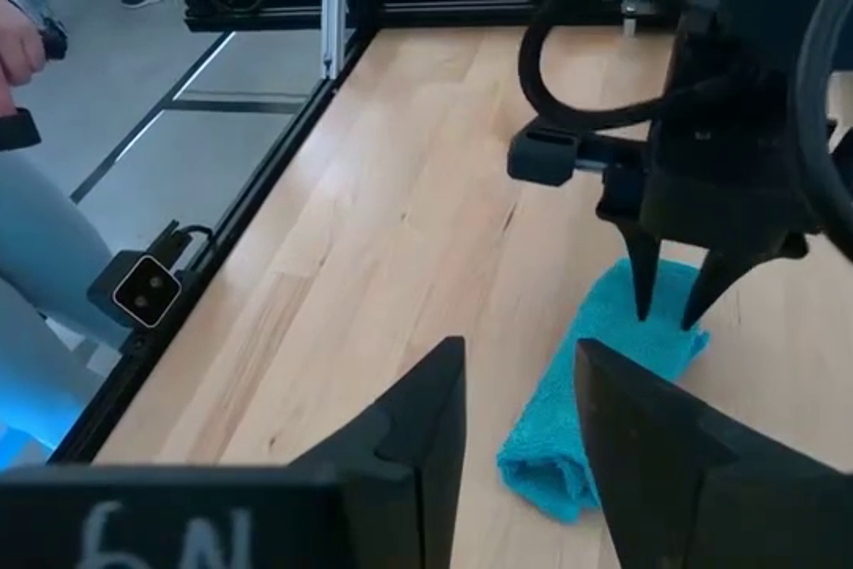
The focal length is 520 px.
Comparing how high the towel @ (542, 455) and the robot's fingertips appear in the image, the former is lower.
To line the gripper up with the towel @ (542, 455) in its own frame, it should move 3.2 cm right and 12.4 cm down.
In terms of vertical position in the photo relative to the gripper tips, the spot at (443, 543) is further down.
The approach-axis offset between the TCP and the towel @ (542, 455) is 12.6 cm.
